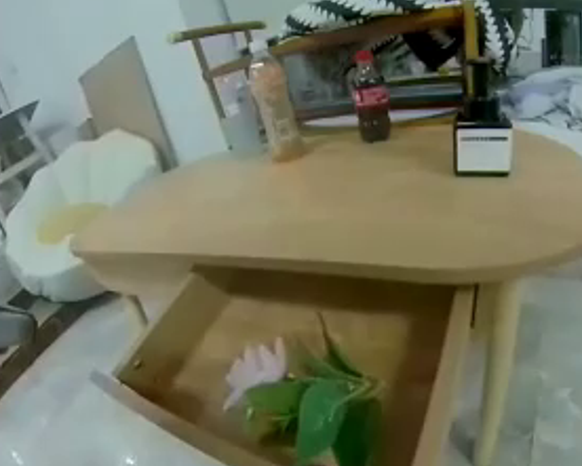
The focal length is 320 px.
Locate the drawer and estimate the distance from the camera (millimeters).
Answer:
[192,380], 358 millimeters

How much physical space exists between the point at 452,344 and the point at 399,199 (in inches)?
7.42

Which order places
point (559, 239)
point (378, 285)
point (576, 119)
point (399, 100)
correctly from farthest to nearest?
point (399, 100), point (576, 119), point (378, 285), point (559, 239)

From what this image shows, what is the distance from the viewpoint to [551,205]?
0.27 meters

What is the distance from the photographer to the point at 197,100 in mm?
1340

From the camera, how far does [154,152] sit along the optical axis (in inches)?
60.46

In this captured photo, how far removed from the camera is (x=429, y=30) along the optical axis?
0.78 metres

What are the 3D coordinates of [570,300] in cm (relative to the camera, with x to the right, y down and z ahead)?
(74.1, 14.1, 65.3)

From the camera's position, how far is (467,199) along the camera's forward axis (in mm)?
319

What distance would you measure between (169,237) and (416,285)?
0.34m

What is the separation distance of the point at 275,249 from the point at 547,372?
64.5 centimetres

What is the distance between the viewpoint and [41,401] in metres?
0.90

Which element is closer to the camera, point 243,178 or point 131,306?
point 243,178

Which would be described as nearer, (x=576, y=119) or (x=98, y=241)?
(x=98, y=241)

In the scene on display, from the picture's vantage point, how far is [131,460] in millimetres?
605

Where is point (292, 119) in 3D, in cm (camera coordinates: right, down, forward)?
(0.0, -21.0, 60.0)

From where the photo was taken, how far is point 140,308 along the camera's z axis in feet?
2.59

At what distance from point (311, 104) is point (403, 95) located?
0.39 m
